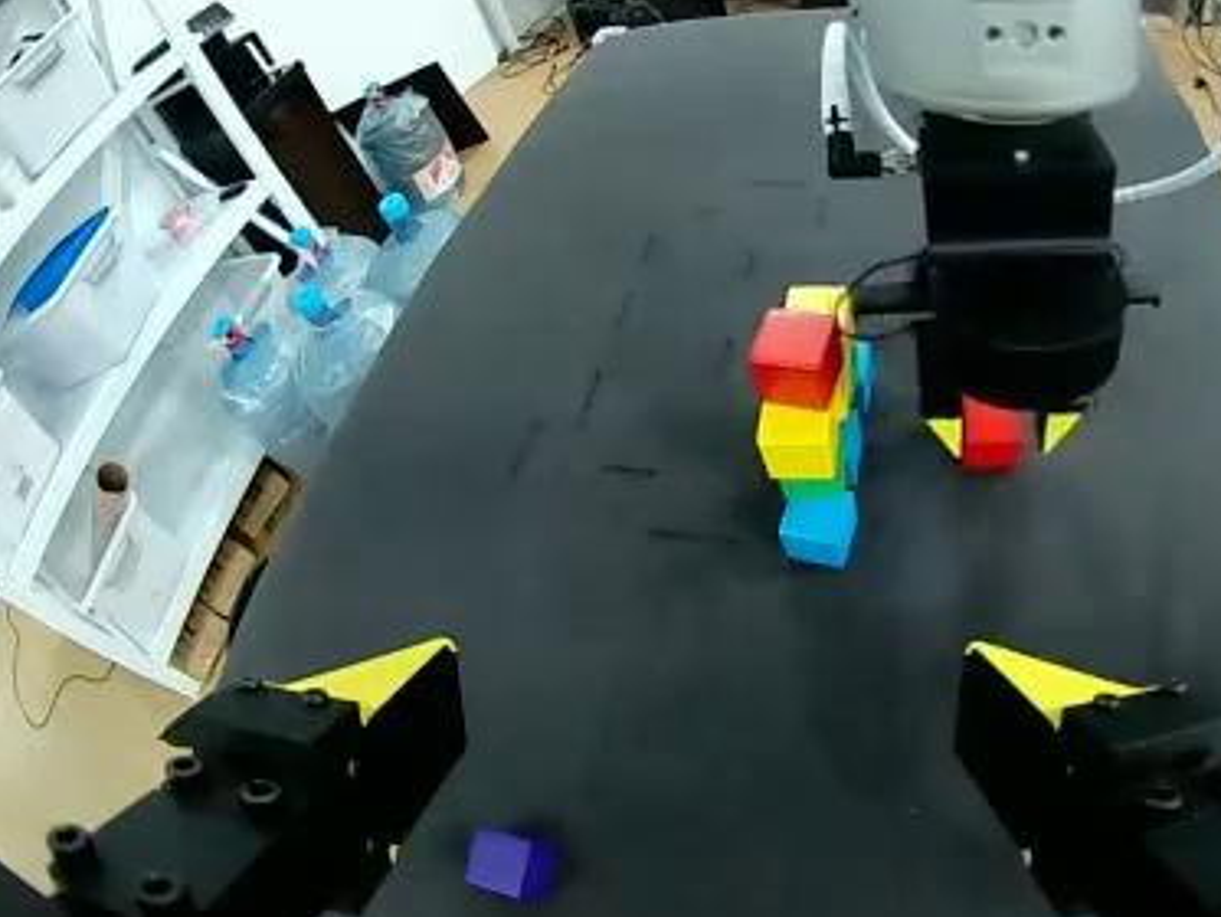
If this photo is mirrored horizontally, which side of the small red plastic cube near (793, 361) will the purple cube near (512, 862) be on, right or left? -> right
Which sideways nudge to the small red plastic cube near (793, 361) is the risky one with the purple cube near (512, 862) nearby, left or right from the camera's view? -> left
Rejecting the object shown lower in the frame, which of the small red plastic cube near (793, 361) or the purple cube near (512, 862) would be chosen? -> the small red plastic cube
